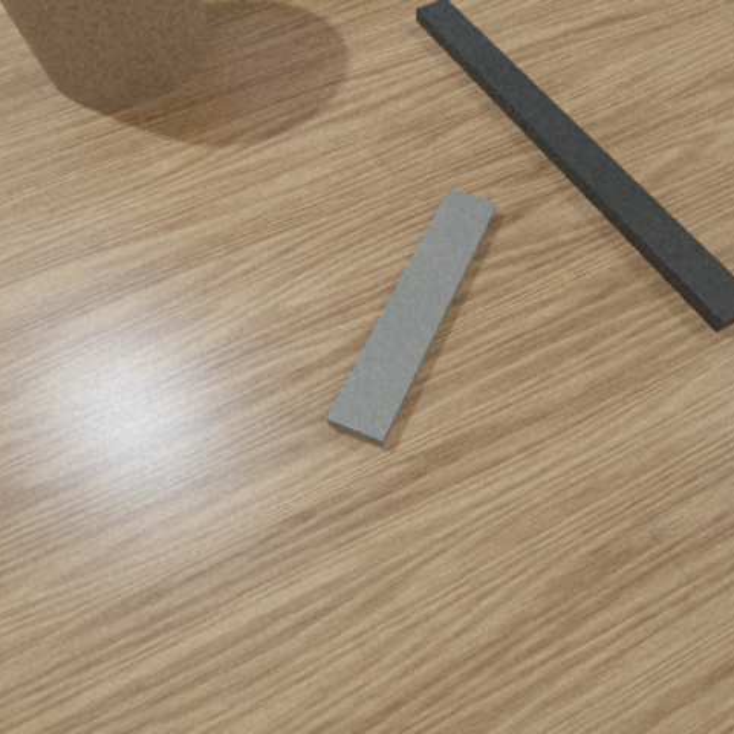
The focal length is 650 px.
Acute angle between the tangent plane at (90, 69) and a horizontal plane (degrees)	86
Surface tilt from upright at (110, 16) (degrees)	3
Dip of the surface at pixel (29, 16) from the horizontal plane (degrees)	87
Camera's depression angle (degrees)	60
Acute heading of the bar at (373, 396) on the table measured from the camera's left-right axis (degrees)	65
